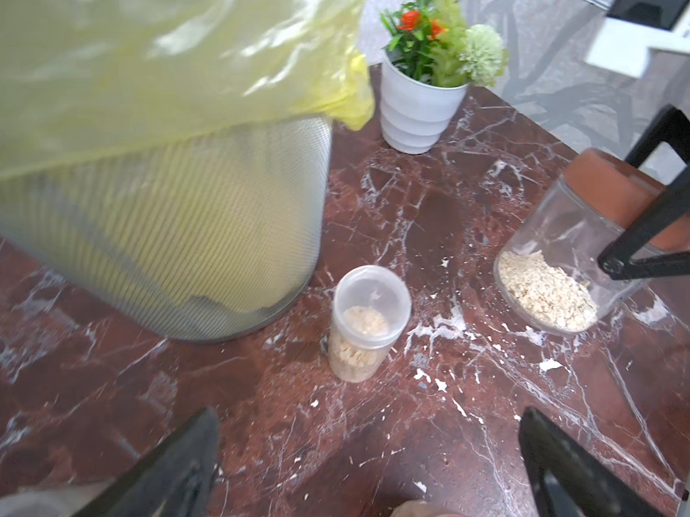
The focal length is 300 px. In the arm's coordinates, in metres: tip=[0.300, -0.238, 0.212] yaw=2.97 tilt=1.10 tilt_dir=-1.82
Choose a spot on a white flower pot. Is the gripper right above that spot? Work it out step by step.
White flower pot: at (419, 107)
Spot straight below the gripper: (336, 461)
Error right in the image ~ 0.081 m
Error up in the image ~ 0.374 m
Image right, in the arm's axes = (cos(yaw), sin(yaw)) = (cos(2.97), sin(2.97)) = (-0.985, 0.171)
Image up, in the arm's axes = (-sin(yaw), cos(yaw)) = (-0.171, -0.985)
Move = error right * image right + error up * image up = 0.081 * (-0.985, 0.171) + 0.374 * (-0.171, -0.985) = (-0.144, -0.355) m
Target = tip + move = (0.300, -0.238) + (-0.144, -0.355) = (0.156, -0.593) m
Length of the move = sqrt((-0.144)**2 + (-0.355)**2) = 0.383 m
Lined up (within 0.02 m)? 0.383 >= 0.02, so no
